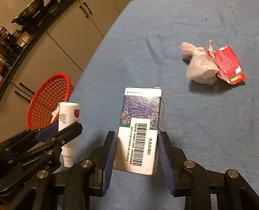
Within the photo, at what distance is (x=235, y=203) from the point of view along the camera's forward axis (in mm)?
43

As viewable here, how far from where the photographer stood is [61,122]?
19.0 cm

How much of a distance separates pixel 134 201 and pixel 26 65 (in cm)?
89.7

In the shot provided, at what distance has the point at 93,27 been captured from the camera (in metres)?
1.116

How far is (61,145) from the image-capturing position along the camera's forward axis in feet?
0.537

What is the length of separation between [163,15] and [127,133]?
0.394 m

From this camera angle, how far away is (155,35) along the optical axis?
0.342 meters

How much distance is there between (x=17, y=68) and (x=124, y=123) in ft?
2.845

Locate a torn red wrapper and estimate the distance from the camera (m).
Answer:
(228,64), 0.216 m

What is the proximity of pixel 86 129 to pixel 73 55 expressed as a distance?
0.906 meters

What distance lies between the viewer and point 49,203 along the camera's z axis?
0.175 feet

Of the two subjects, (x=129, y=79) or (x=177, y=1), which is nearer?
(x=129, y=79)

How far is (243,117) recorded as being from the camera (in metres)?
0.183

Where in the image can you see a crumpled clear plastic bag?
[199, 65]

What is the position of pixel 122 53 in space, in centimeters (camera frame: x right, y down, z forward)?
(-1.9, -12.7, 35.3)

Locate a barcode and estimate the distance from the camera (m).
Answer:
[140,130], 0.122 m

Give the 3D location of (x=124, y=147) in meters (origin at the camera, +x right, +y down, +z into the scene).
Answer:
(-0.004, 0.036, 0.121)

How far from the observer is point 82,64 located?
1.111 meters

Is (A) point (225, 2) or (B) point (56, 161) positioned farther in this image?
(A) point (225, 2)
